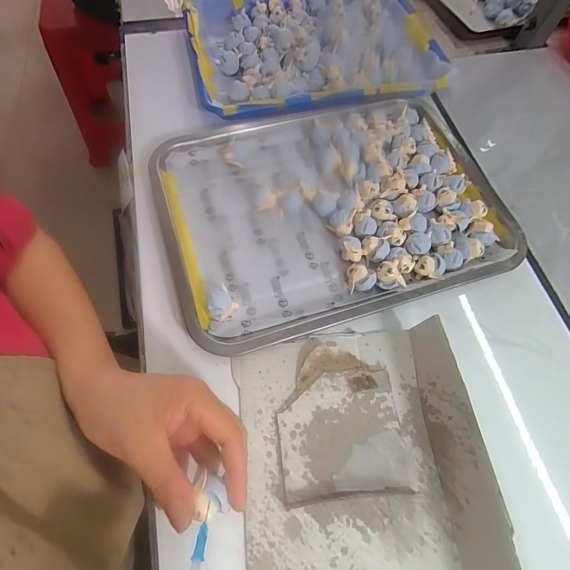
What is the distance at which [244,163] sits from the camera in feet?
1.327

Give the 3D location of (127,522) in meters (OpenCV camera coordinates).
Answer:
(-0.111, 0.166, 0.238)

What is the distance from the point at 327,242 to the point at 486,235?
0.541ft

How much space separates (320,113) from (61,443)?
416 mm

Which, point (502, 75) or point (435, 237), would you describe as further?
point (502, 75)

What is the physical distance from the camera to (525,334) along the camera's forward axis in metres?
0.341

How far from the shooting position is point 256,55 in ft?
1.489

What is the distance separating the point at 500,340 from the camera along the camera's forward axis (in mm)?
341

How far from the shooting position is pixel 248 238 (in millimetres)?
361

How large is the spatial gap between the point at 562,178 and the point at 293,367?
414mm

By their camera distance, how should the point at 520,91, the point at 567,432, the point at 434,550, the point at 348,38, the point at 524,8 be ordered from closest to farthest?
1. the point at 434,550
2. the point at 567,432
3. the point at 348,38
4. the point at 520,91
5. the point at 524,8

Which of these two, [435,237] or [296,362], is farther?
[435,237]

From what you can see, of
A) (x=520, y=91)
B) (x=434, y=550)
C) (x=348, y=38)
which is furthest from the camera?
(x=520, y=91)

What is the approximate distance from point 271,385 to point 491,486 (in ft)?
0.558

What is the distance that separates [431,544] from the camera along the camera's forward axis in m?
0.261

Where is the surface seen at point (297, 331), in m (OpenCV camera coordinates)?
(0.011, 0.041, 0.306)

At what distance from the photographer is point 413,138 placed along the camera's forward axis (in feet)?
1.359

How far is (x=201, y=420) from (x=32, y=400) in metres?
0.101

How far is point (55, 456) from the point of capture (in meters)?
0.198

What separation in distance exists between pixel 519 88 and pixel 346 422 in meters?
0.547

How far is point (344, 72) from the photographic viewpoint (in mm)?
437

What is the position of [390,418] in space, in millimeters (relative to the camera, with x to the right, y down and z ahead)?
(89, 112, 295)

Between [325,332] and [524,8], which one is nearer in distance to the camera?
[325,332]
